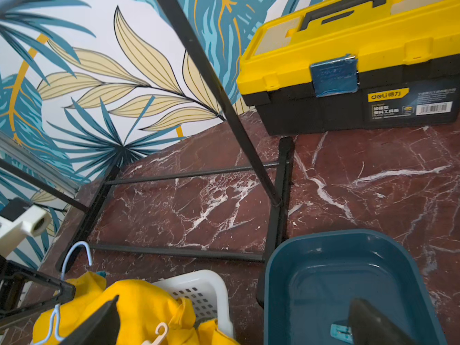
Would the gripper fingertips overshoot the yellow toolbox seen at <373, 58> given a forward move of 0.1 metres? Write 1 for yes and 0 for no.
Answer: 0
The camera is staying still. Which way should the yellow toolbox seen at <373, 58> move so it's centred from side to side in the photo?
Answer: left
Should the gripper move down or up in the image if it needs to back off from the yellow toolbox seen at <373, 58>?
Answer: down
